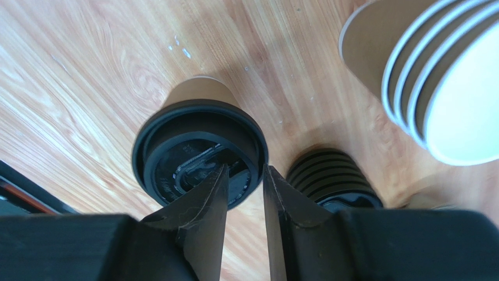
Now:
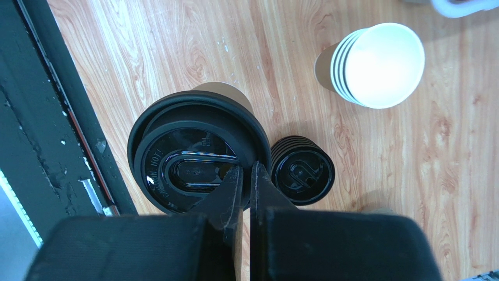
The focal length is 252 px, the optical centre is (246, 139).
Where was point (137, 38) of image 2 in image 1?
[36, 76]
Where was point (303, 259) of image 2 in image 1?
on the gripper
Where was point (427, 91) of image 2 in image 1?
out of view
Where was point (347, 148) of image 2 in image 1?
[392, 141]
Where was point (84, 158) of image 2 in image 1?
hidden
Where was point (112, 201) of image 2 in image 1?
hidden
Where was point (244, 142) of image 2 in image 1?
moved
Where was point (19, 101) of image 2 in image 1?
out of view
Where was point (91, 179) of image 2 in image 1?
hidden
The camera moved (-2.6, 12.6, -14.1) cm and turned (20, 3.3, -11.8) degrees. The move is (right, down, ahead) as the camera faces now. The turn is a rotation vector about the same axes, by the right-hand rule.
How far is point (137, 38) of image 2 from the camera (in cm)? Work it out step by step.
Match in image 1: (36, 76)
Lens distortion: small
Corrected for the turn = (36, 76) rotated by (-20, -3.3, 11.8) degrees = (31, 121)
Disparity in x = 31 − 137 = -106 px
Pixels from centre = 31 − 246 = -215 px
Depth = (focal length × move right − pixels from centre × move ahead) / disparity = (252 × (-2.6) − (-215) × (-14.1)) / (-106) = (-655.2 − 3031.5) / (-106) = -3686.7 / (-106) = 34.8 cm
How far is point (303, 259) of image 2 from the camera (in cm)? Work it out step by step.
Match in image 1: it moves with the camera, so can't triangulate
Estimated depth ≈ 3.0 cm
